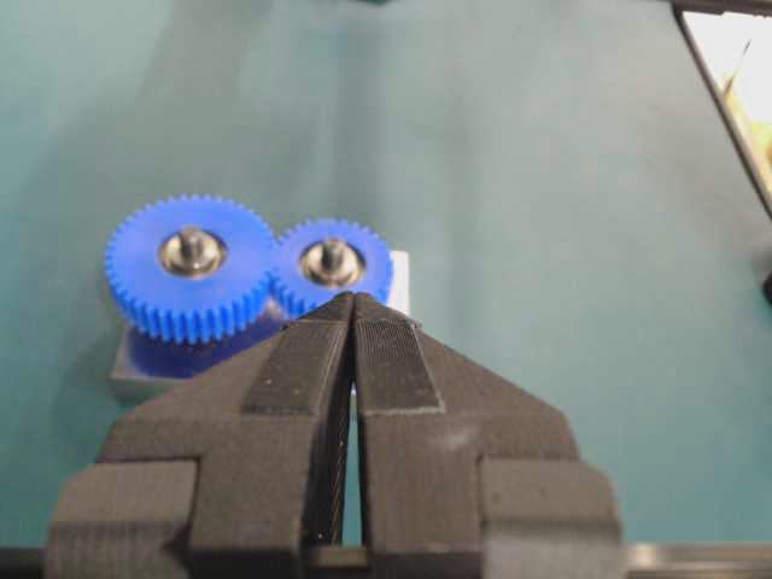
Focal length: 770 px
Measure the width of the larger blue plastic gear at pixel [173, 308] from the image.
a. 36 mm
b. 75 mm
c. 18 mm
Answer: b
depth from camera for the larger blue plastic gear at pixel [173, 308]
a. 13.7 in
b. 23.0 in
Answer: a
